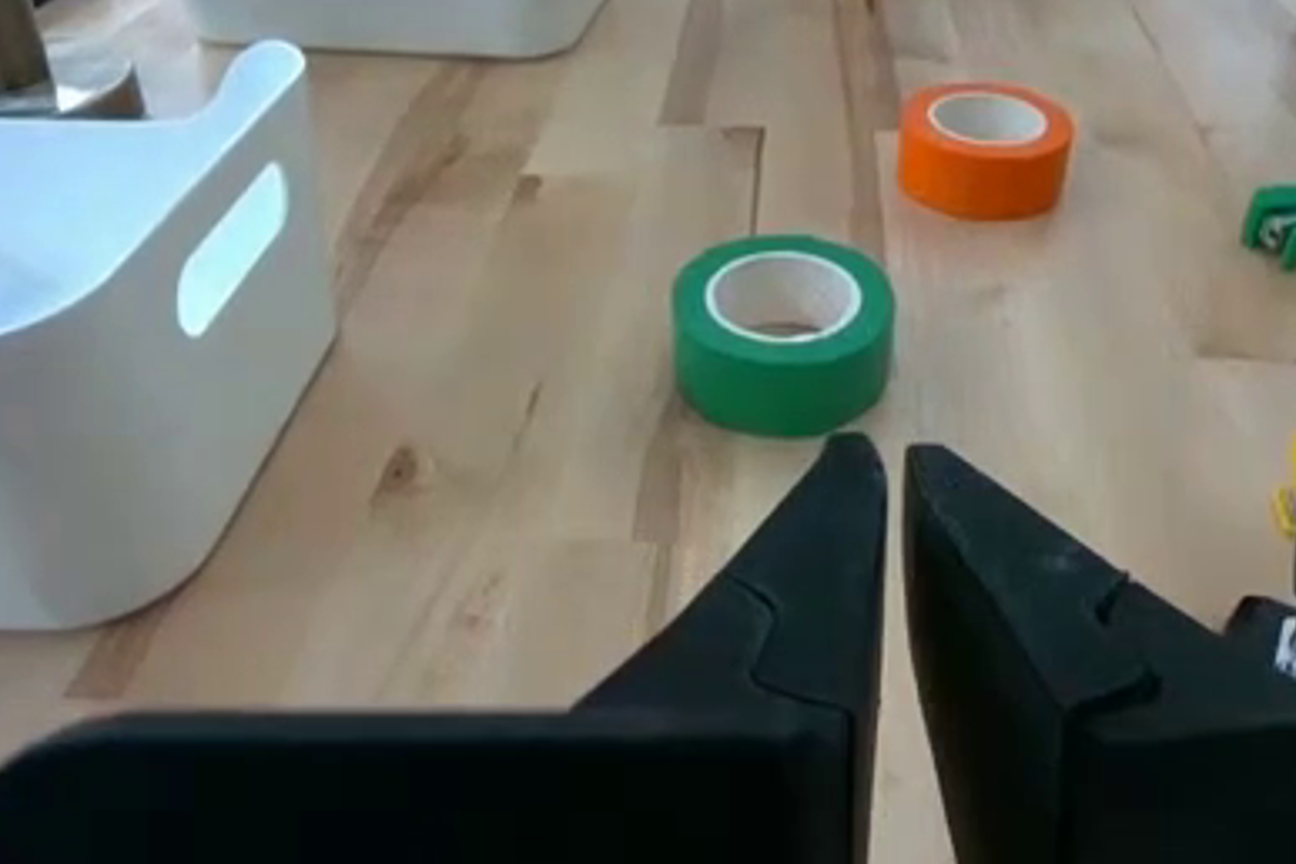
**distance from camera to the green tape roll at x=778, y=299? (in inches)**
About 12.5 in.

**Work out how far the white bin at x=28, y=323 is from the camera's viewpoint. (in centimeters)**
I'd say 18.4 cm.

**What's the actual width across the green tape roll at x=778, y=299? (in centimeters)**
I'd estimate 5.7 cm.

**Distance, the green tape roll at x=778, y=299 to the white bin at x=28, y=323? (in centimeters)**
approx 18.4 cm

